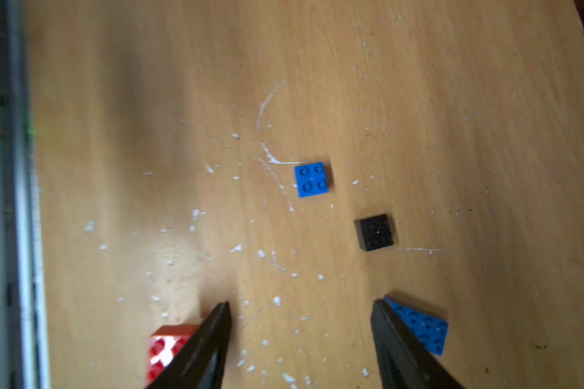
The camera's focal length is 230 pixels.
In which direction and by how much should the end effector translate sideways to align with the blue square brick at (310,174), in cm? Tell me briefly.
Looks like 1.4 centimeters right.
fingertips—the black square lego brick at (373,227) distance, in cm? Tell me briefly.
The black square lego brick at (373,227) is 16.5 centimeters away.
How much more forward travel do the fingers need to be level with the blue square brick at (310,174), in cm? Tell me briefly.
Around 15.9 centimeters to go.
